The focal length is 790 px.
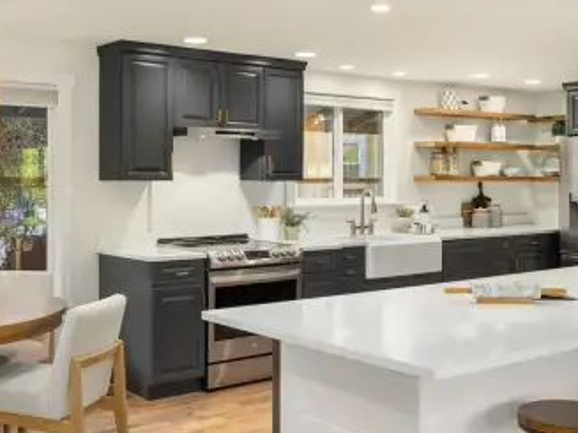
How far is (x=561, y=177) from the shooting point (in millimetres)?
7718

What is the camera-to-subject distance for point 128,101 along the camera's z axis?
527 cm

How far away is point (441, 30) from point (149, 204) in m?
2.33

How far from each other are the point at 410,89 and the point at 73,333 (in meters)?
4.83

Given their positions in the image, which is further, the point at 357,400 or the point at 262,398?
the point at 262,398

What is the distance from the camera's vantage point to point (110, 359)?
3.70m

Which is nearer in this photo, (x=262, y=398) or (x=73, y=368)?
(x=73, y=368)

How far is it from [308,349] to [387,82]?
4670mm

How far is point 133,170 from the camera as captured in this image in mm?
5316

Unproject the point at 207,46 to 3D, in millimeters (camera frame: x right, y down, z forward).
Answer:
(-569, -1179, 5521)

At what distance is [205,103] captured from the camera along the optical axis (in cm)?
563

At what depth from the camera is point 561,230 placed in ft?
25.4

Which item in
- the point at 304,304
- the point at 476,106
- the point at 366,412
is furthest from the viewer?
the point at 476,106

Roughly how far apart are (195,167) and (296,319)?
127 inches

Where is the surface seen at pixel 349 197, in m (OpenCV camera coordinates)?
(0.53, -0.17, 7.08)

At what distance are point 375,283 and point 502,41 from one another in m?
2.06

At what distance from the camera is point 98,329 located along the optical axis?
3.54 meters

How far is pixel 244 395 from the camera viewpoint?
17.3 feet

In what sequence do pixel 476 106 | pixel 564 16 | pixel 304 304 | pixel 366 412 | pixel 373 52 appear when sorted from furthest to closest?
pixel 476 106
pixel 373 52
pixel 564 16
pixel 304 304
pixel 366 412

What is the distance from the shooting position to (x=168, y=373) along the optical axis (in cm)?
515

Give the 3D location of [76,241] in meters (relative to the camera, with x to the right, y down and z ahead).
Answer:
(-1.46, 0.17, 5.39)

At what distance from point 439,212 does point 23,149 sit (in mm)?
4094

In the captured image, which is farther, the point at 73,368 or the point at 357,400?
the point at 73,368
